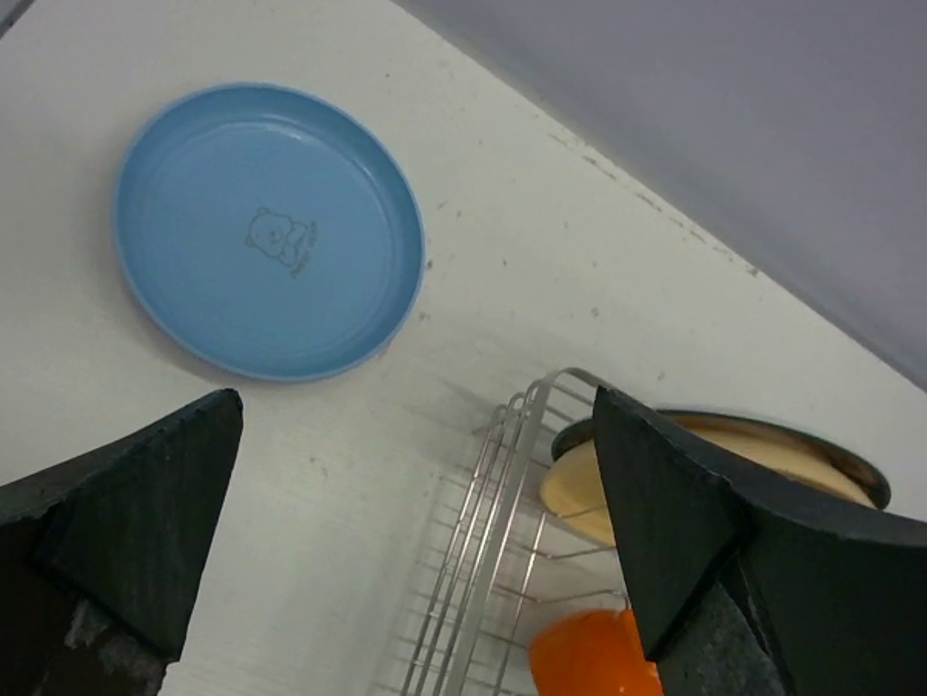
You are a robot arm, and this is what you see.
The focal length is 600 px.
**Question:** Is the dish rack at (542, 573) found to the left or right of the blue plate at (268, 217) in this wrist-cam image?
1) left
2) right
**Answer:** 2) right

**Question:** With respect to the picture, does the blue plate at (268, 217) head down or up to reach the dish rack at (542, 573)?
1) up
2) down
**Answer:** 2) down

